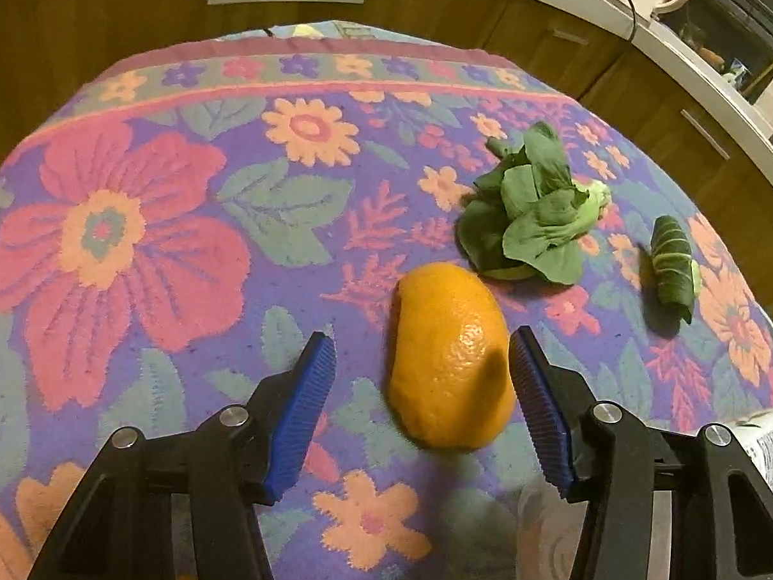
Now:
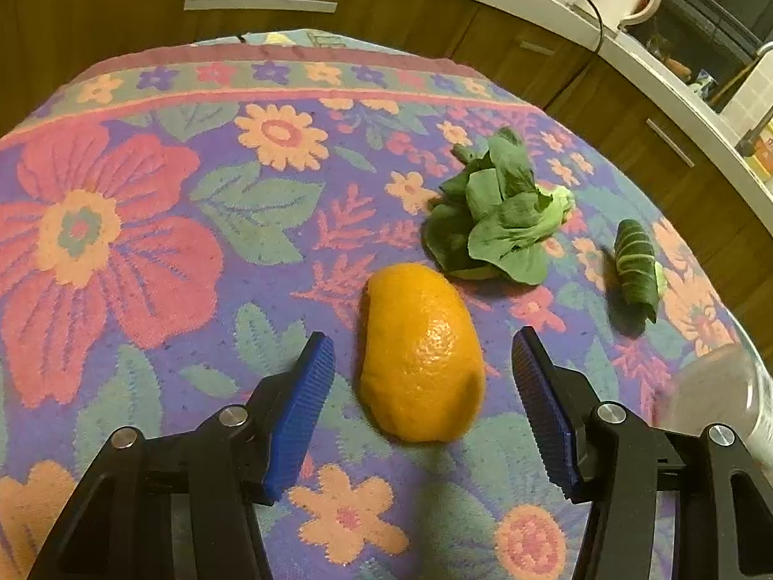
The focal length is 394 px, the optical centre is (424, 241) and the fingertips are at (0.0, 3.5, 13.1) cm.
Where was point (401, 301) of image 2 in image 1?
[432, 303]
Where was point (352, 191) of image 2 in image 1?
[384, 188]
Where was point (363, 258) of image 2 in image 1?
[394, 258]
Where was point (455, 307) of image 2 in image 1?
[489, 311]
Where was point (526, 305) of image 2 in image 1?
[560, 305]
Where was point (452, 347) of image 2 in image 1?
[484, 352]
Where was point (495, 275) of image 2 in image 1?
[530, 275]
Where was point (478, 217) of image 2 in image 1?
[513, 215]
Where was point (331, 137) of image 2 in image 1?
[362, 132]
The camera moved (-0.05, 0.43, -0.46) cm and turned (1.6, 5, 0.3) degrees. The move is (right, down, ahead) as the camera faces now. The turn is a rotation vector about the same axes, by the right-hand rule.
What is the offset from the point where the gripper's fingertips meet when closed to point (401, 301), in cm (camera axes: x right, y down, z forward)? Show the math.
In image 1: (432, 303)
Lens distortion: small
With the camera's turn undone = (432, 303) rotated by (-1.6, -5, -0.3) degrees = (398, 315)
Parallax in y = 315 - 301 = 14 px
Pixels from centre = 315 - 241 = 74 px
Depth = (focal length * move down - pixels from centre * move ahead) / parallax = (394 * 0.43 - 74 * (-0.46)) / 14 = (169.42 - (-34.04)) / 14 = 203.46 / 14 = 14.5 cm
Right of the camera = (x - centre x) * depth / focal length = (401 - 424) * 14.5 / 394 = -0.8 cm
Down from the camera = (y - centre y) * depth / focal length = (301 - 241) * 14.5 / 394 = 2.2 cm
Offset = (right, down, depth) - fingertips = (-0.8, 2.2, 14.5) - (0.0, 3.5, 13.1) = (-0.8, -1.3, 1.4) cm
Between the fingers? no
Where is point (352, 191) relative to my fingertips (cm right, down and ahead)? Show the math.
In image 1: (384, 188)
Lens distortion: small
With the camera's turn undone = (384, 188) rotated by (-1.6, -5, -0.3) degrees = (349, 199)
Parallax in y = 199 - 191 = 8 px, too small to triangulate
Depth by eye ~ 18.8 cm
Right of the camera = (x - centre x) * depth / focal length = (352 - 424) * 18.8 / 394 = -3.4 cm
Down from the camera = (y - centre y) * depth / focal length = (191 - 241) * 18.8 / 394 = -2.4 cm
Offset = (right, down, depth) - fingertips = (-3.4, -2.4, 18.8) - (0.0, 3.5, 13.1) = (-3.4, -5.9, 5.7) cm
Between the fingers? no
